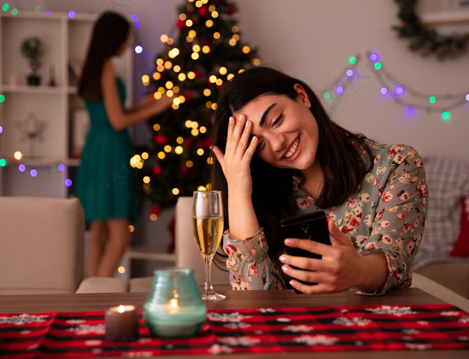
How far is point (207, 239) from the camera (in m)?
0.932
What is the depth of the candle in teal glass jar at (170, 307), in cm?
67.9
